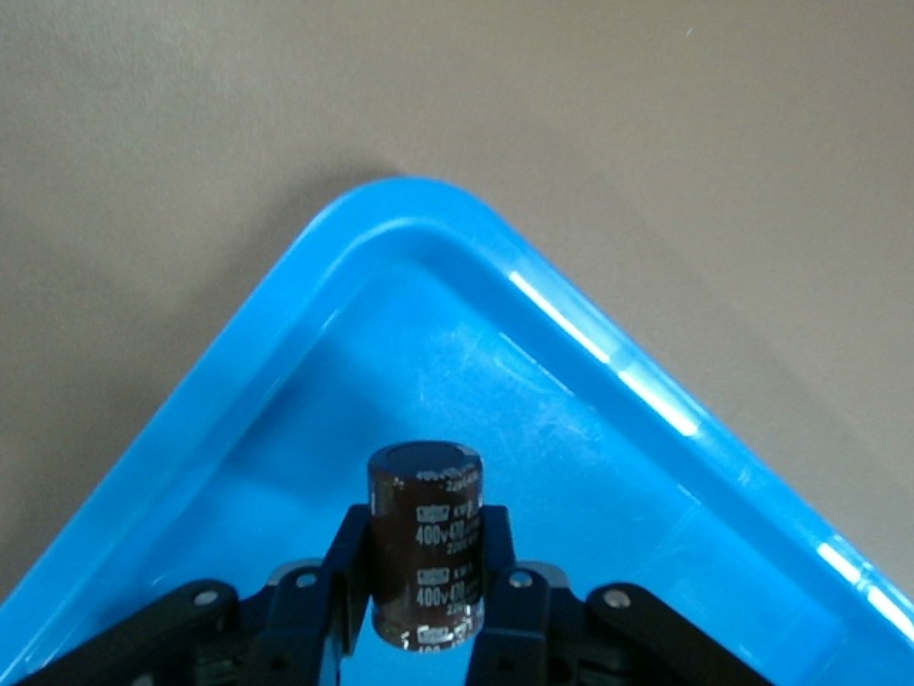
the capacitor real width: 2.6 cm.
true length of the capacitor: 5.0 cm.
